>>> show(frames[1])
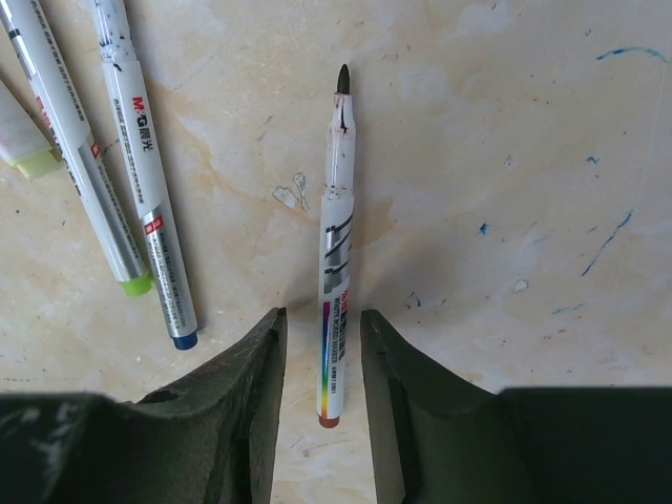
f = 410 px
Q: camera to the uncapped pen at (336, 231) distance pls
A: From the lens, the uncapped pen at (336, 231) is about 12.7 centimeters away.
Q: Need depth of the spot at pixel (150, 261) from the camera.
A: The z-distance from the camera to the spot at pixel (150, 261) is 14.7 centimeters.
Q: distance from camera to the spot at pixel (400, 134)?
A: The depth at the spot at pixel (400, 134) is 12.0 centimeters.
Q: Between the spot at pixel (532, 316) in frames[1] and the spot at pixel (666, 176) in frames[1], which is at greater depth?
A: Of the pair the spot at pixel (532, 316) in frames[1] and the spot at pixel (666, 176) in frames[1], the one farther out is the spot at pixel (532, 316) in frames[1].
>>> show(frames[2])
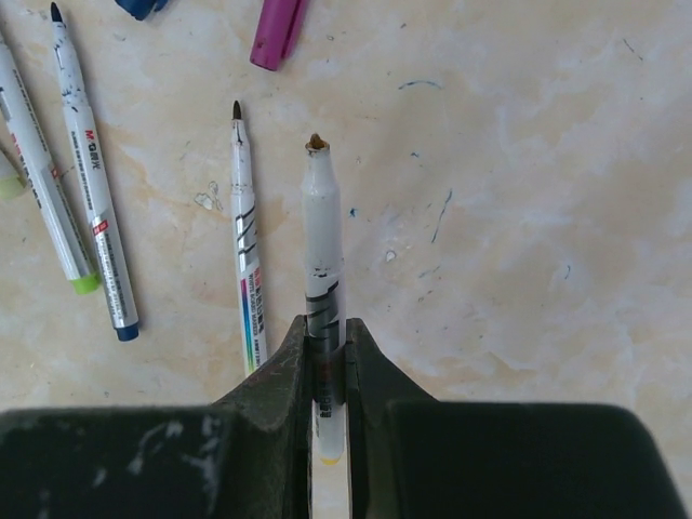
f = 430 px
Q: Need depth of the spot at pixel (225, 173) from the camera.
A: Measured from the camera, the spot at pixel (225, 173) is 17.8 centimeters away.
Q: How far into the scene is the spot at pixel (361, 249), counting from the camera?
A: Looking through the camera, the spot at pixel (361, 249) is about 18.9 centimeters away.
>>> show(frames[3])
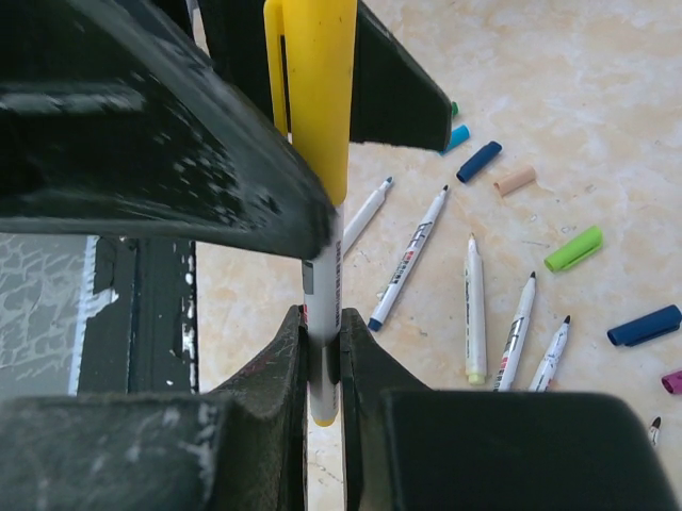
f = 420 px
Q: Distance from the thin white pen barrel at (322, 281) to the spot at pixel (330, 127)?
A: Measured in 3D, the distance from the spot at pixel (330, 127) to the thin white pen barrel at (322, 281) is 3.8 centimeters.
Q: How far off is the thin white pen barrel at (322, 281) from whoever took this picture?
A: The camera is separated from the thin white pen barrel at (322, 281) by 10.1 centimeters.
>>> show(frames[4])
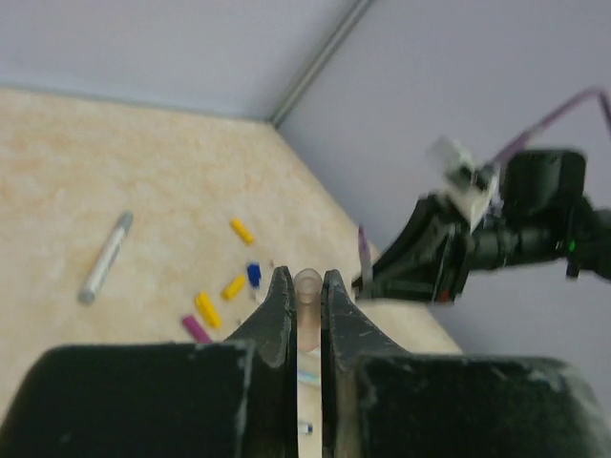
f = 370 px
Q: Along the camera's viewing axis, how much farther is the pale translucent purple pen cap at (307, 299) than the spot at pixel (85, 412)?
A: Taking the spot at pixel (85, 412) as the reference, the pale translucent purple pen cap at (307, 299) is farther away by 7.9 centimeters.
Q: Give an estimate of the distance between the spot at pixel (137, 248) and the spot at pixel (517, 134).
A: Taking depth into account, the spot at pixel (137, 248) and the spot at pixel (517, 134) are 65.3 centimeters apart.
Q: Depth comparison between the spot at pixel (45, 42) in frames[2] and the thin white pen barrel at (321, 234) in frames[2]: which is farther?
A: Checking the spot at pixel (45, 42) in frames[2] against the thin white pen barrel at (321, 234) in frames[2], the farther from the camera turns out to be the spot at pixel (45, 42) in frames[2].
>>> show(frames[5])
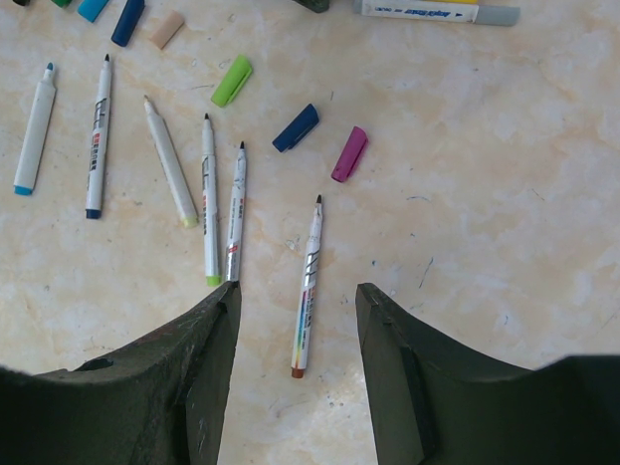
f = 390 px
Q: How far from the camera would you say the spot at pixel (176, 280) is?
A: Measured from the camera, the spot at pixel (176, 280) is 30.3 centimeters away.
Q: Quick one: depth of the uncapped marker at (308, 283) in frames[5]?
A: The uncapped marker at (308, 283) in frames[5] is at a depth of 28.6 centimeters.
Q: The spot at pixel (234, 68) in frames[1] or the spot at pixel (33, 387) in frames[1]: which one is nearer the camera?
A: Of the spot at pixel (234, 68) in frames[1] and the spot at pixel (33, 387) in frames[1], the one in front from the camera's view is the spot at pixel (234, 68) in frames[1].
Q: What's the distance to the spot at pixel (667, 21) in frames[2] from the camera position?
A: In camera coordinates, the spot at pixel (667, 21) in frames[2] has a depth of 16.6 centimeters.
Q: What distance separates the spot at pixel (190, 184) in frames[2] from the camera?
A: Relative to the camera, the spot at pixel (190, 184) in frames[2] sits at a depth of 17.9 centimeters.
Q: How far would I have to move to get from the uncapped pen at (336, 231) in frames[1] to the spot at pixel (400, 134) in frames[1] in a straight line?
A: The actual distance between the uncapped pen at (336, 231) in frames[1] and the spot at pixel (400, 134) in frames[1] is close to 3.4 centimeters.
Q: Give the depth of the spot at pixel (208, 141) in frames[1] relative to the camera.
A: The spot at pixel (208, 141) in frames[1] has a depth from the camera of 12.6 centimeters.
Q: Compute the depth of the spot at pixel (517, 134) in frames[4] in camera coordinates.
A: The spot at pixel (517, 134) in frames[4] sits 67.0 centimeters from the camera.
